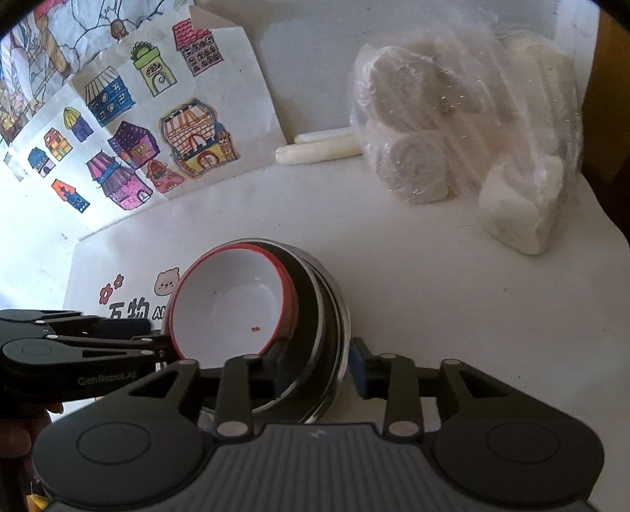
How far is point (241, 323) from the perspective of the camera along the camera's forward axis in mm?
173

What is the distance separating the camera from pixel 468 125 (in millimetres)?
174

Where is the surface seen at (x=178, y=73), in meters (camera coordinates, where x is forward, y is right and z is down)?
(0.220, -0.141, -0.205)

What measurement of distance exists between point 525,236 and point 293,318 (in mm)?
180

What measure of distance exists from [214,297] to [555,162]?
257 mm

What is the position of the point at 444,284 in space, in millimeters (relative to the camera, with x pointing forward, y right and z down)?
(221, 104, 9)

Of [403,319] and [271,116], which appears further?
[271,116]

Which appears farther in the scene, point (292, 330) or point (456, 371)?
point (292, 330)

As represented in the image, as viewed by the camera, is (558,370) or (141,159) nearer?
(558,370)

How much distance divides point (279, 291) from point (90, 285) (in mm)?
378

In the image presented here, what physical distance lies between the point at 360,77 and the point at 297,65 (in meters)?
0.100

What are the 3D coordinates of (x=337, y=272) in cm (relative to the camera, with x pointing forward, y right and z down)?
(25.4, 1.8, -0.1)

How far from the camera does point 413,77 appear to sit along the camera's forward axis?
0.157 m

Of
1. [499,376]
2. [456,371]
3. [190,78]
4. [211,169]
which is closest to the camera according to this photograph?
[456,371]

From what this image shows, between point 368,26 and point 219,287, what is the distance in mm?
268

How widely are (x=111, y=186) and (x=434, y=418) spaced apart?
1.542ft

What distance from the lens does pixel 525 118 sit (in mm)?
137

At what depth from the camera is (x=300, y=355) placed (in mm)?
163

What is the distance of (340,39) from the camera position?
21.1cm

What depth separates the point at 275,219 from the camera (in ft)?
0.983

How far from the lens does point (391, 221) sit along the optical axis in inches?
10.26

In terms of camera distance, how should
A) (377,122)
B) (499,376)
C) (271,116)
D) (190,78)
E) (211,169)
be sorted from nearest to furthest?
1. (499,376)
2. (377,122)
3. (190,78)
4. (271,116)
5. (211,169)

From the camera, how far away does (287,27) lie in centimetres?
19.7
